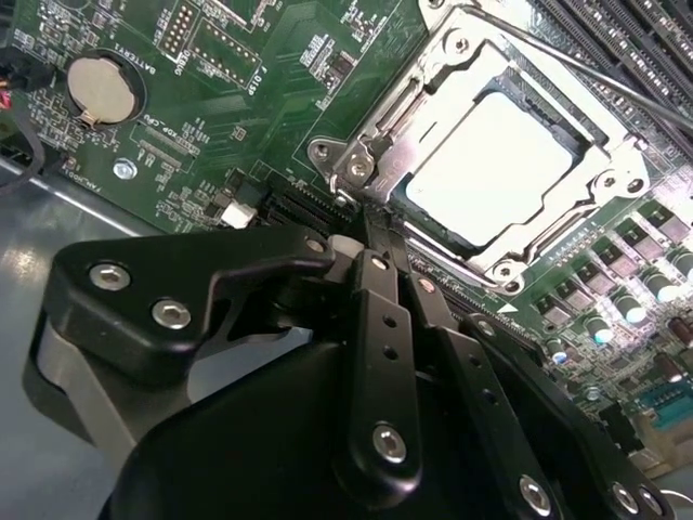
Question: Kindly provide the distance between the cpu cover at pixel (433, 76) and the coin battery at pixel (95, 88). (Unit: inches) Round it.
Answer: My estimate is 4 inches.

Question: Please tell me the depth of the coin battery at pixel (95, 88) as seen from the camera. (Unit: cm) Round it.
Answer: 13 centimeters from the camera.

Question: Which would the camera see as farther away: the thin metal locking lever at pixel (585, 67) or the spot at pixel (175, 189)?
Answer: The spot at pixel (175, 189) is deeper.

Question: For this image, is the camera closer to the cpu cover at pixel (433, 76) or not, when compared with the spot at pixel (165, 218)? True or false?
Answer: true

